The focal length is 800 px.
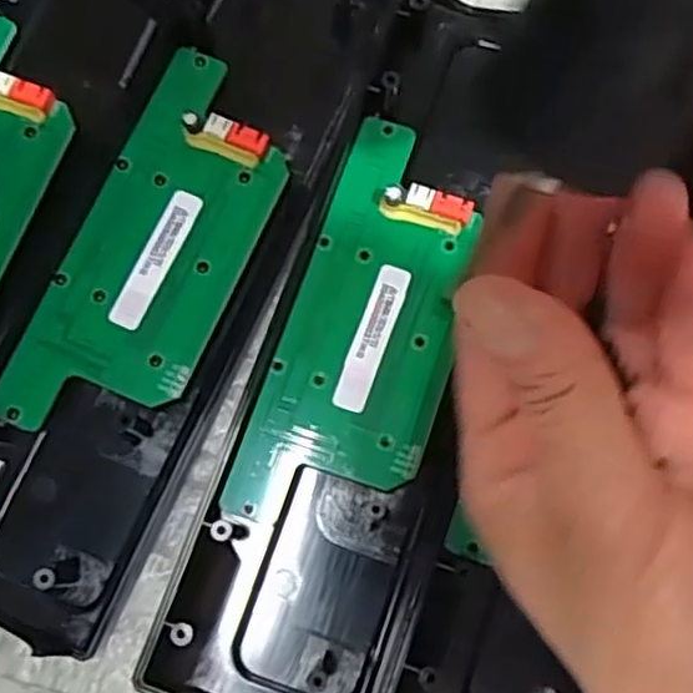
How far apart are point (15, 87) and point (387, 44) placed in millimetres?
128

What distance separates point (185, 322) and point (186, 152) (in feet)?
0.193

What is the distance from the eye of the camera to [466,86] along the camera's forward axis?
0.284m

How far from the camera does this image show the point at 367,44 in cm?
29.0

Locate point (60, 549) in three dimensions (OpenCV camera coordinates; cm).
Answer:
(-8.9, 6.3, 24.7)

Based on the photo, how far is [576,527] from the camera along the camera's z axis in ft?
0.484

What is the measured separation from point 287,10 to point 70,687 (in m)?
0.238

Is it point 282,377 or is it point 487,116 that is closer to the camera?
point 282,377

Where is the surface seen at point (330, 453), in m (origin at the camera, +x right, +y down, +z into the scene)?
(-0.005, 0.033, 0.246)

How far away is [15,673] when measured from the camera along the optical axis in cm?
24.2

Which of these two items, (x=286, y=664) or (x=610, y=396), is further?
(x=286, y=664)

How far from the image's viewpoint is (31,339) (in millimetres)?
255

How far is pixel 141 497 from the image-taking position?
250 millimetres

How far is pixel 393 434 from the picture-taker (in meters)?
0.248

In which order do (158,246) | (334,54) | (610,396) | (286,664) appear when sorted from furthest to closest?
1. (334,54)
2. (158,246)
3. (286,664)
4. (610,396)

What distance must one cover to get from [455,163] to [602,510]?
0.163m

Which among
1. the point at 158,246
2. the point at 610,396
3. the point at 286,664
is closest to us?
the point at 610,396

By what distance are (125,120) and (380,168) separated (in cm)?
8.9

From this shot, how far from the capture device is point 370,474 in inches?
9.63

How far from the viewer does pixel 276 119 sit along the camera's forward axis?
11.10 inches

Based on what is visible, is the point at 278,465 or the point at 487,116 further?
the point at 487,116

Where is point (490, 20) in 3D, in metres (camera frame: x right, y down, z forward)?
(0.051, -0.116, 0.288)
